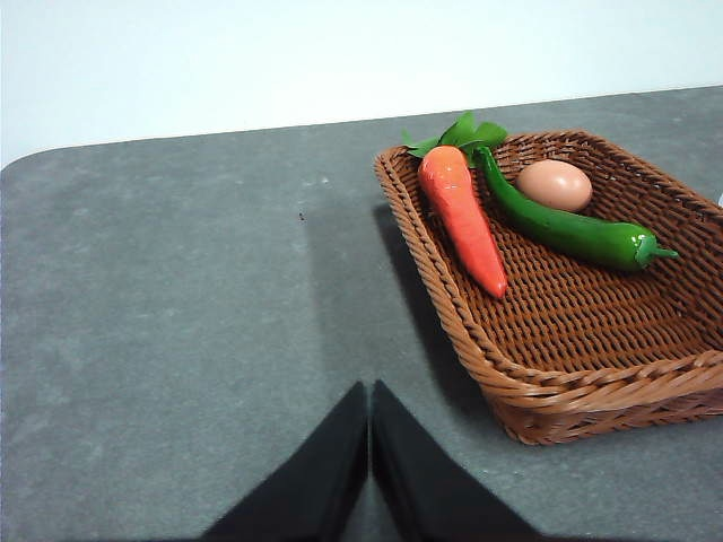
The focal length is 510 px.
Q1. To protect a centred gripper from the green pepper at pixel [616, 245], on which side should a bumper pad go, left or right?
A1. right

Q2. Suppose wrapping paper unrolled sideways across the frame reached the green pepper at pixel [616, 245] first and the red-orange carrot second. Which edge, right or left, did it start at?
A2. right

